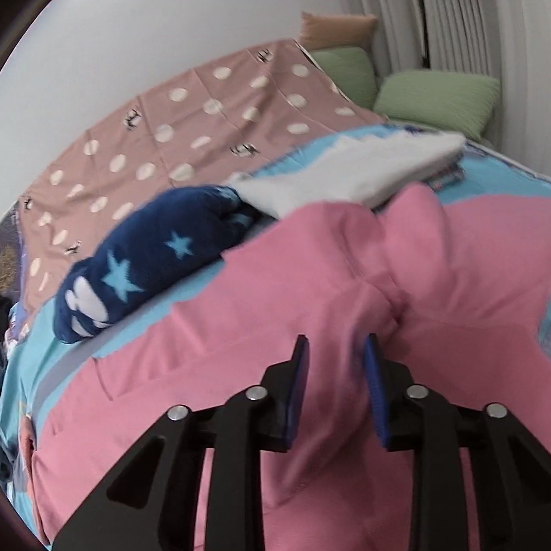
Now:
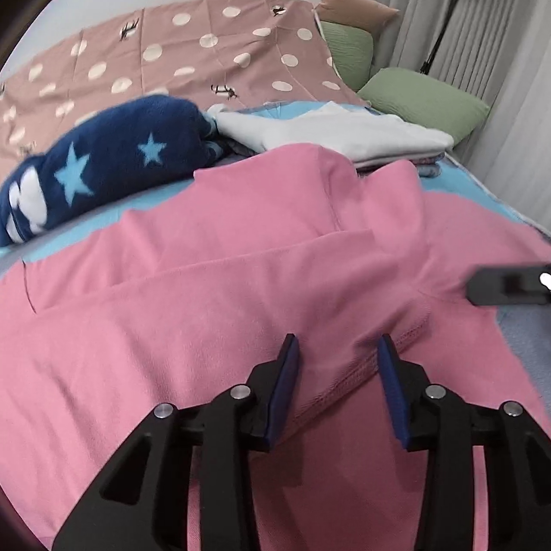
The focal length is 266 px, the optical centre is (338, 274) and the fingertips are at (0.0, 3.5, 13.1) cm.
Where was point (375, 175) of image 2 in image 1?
[391, 208]
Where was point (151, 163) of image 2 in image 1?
[183, 255]
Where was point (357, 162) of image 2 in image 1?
[368, 201]
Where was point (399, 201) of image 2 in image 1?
[418, 230]
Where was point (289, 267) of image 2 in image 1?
[311, 330]
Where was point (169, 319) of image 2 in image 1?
[216, 391]
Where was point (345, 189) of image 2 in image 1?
[363, 232]
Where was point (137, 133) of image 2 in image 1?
[161, 232]
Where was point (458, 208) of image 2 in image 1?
[489, 211]
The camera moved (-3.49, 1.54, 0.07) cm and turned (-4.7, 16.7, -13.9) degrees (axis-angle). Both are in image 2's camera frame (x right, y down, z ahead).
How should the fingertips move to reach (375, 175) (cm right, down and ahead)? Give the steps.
Same point in image 1: (391, 208)
Lens distortion: small
With the camera's turn undone = (391, 208) rotated by (4.7, -16.7, 13.9) degrees = (331, 192)
Shift in x = 331 - 375 = -44 px
Pixels from centre = 331 - 338 = -7 px
Depth = (focal length × move right - pixels from centre × move ahead) / shift = (266 × (-3.49) - (-7) × 0.07) / (-44) = (-928.34 - (-0.49)) / (-44) = -927.85 / (-44) = 21.1 cm
Right of the camera ≈ 3.1 cm
Down from the camera ≈ -8.3 cm
From the fingertips = (right, down, depth) - fingertips = (3.1, -8.3, 21.1) - (0.0, 3.5, 13.1) = (3.1, -11.8, 8.0) cm
Between the fingers? no
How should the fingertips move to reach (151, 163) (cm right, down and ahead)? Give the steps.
Same point in image 1: (183, 255)
Lens distortion: too large to triangulate
Depth ≈ 16.0 cm
Right of the camera ≈ -15.0 cm
Down from the camera ≈ -9.0 cm
From the fingertips = (right, down, depth) - fingertips = (-15.0, -9.0, 16.0) - (0.0, 3.5, 13.1) = (-15.0, -12.5, 2.9) cm
Between the fingers? no
